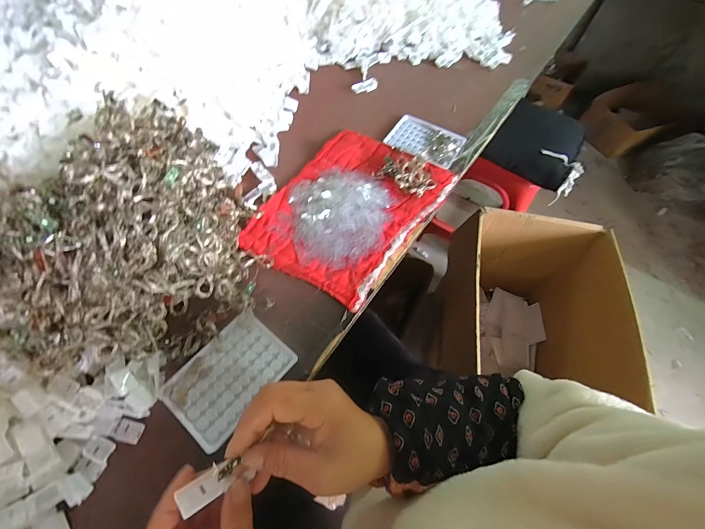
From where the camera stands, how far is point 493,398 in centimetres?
31.0

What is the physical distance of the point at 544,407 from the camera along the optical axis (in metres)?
0.29

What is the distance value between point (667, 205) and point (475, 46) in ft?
4.50

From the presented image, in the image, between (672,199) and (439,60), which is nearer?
(439,60)

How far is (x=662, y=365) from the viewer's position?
1.16 meters

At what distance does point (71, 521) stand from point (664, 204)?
6.947ft

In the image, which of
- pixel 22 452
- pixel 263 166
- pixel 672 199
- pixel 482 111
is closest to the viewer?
pixel 22 452

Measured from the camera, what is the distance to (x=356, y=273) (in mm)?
451

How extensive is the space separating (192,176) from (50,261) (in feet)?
0.56

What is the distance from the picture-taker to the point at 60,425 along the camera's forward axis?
31.6 cm

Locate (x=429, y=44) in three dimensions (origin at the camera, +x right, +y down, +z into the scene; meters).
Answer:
(0.176, -0.504, 0.719)

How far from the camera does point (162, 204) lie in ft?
1.15

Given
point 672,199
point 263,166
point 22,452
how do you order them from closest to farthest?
point 22,452 → point 263,166 → point 672,199

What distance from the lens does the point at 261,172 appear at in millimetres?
531

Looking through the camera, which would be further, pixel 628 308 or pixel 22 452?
pixel 628 308

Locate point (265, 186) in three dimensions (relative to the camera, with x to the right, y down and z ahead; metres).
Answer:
(-0.144, -0.130, 0.518)

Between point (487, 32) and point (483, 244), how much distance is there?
0.54 m

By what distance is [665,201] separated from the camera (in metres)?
1.44

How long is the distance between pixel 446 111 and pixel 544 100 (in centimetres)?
144.5

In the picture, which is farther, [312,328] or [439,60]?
[439,60]

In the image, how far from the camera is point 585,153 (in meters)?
1.61

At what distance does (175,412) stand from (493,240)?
85.3cm

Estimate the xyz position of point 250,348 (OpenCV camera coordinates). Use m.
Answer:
(-0.124, 0.102, 0.381)
